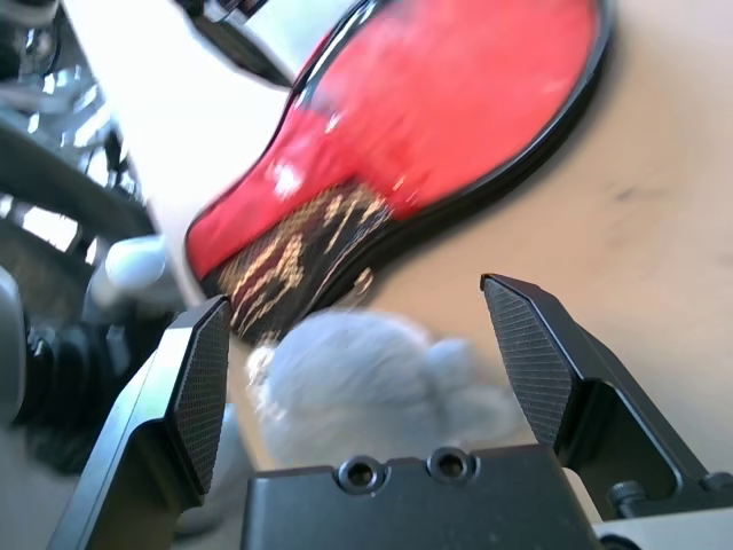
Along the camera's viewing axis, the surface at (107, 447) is 7 cm out.
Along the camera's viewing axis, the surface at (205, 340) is 10 cm out.
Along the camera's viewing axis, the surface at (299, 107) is 30 cm out.
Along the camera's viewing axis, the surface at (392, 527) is 5 cm out.
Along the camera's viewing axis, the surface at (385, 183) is 26 cm out.
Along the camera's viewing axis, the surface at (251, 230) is 29 cm out.
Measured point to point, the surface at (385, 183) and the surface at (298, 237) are 6 cm apart.
